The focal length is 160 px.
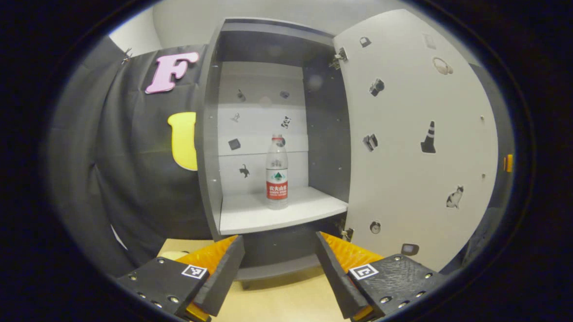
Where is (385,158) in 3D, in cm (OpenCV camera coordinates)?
(23.5, -0.7, 31.6)

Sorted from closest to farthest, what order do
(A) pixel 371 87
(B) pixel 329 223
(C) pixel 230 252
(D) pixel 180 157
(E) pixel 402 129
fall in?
(C) pixel 230 252 → (E) pixel 402 129 → (A) pixel 371 87 → (B) pixel 329 223 → (D) pixel 180 157

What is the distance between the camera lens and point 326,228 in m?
0.544

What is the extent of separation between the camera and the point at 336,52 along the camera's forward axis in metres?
0.407

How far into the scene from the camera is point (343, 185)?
47.1 centimetres

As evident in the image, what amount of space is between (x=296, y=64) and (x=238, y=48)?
0.991ft

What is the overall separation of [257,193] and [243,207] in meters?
0.150

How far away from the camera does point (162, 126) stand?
605 mm

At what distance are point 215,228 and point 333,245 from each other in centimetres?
27.0

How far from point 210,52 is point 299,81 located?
19.43 inches

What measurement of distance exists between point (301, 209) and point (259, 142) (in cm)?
33.8

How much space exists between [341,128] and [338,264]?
448 millimetres

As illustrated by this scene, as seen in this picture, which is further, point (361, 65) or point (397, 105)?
point (361, 65)

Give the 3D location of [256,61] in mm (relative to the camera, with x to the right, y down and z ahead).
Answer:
(-130, -519, 569)

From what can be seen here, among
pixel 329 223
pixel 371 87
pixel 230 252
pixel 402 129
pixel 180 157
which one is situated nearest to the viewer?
pixel 230 252

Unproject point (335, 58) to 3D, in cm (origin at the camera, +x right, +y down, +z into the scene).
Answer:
(17.7, -40.5, 41.6)

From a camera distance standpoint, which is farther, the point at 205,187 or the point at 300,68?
the point at 300,68

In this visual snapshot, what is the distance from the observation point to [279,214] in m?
0.414

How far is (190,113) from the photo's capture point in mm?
661

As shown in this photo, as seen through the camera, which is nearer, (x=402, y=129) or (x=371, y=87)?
(x=402, y=129)

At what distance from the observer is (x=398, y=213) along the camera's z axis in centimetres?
26.7

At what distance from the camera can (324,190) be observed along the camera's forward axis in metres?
0.574

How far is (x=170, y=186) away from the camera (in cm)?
61.8
